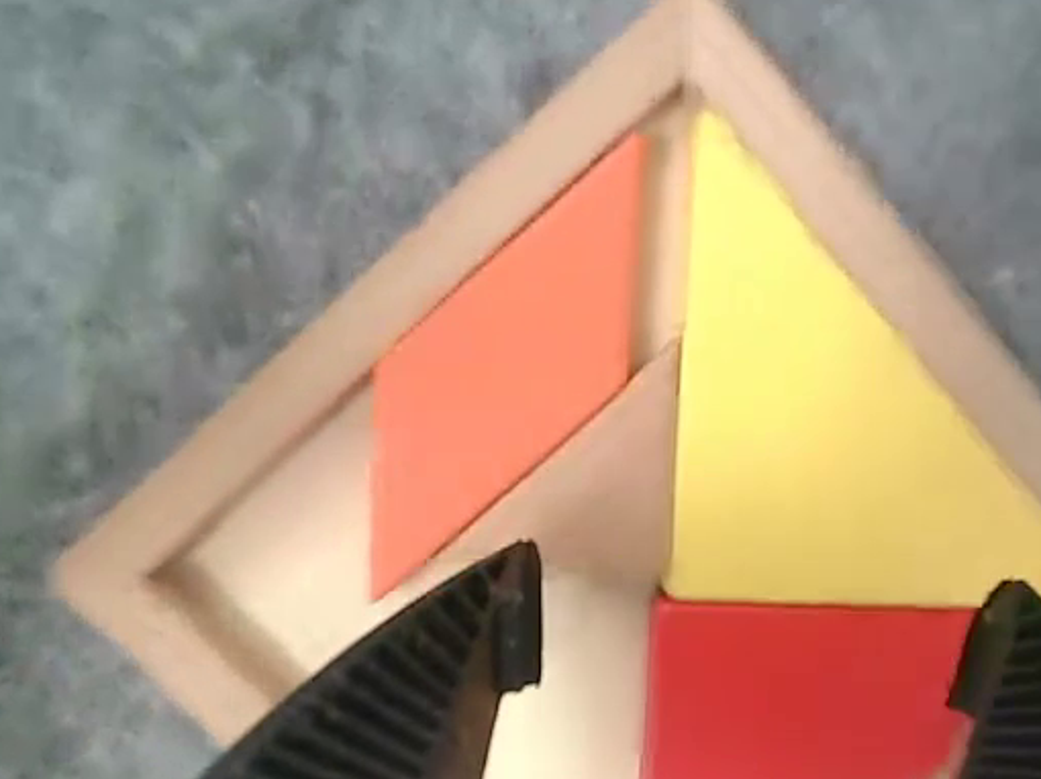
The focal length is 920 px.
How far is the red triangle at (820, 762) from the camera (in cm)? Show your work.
Actual span ~ 4.5 cm
Opposite edges: (644, 757), (940, 767)
Span in the image = sqrt((940 - 644)**2 + (767 - 757)**2) = 296 px
Distance from the camera = focal length * actual span / span in the image = 920 * 4.5 / 296 = 14.0 cm
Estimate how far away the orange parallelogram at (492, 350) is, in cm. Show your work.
Actual span ~ 2.7 cm
Opposite edges: (445, 299), (569, 434)
Span in the image = sqrt((569 - 445)**2 + (434 - 299)**2) = 183 px
Distance from the camera = focal length * actual span / span in the image = 920 * 2.7 / 183 = 13.6 cm
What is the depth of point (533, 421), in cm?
13.5
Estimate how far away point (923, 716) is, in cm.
13.9
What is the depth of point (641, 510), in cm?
14.0
